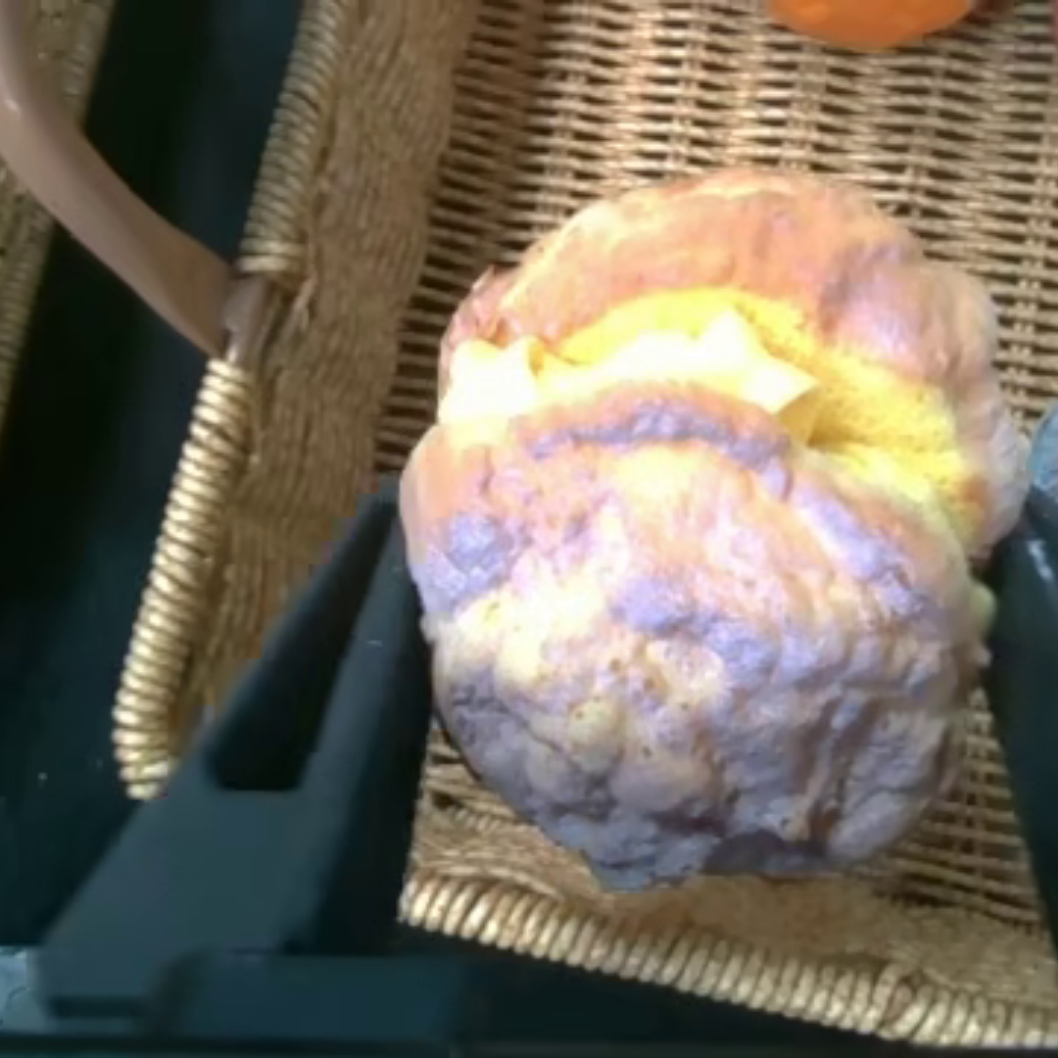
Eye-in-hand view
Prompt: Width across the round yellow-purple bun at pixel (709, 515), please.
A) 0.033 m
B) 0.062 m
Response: B) 0.062 m

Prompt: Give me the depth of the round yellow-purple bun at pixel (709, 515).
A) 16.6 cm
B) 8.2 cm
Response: B) 8.2 cm

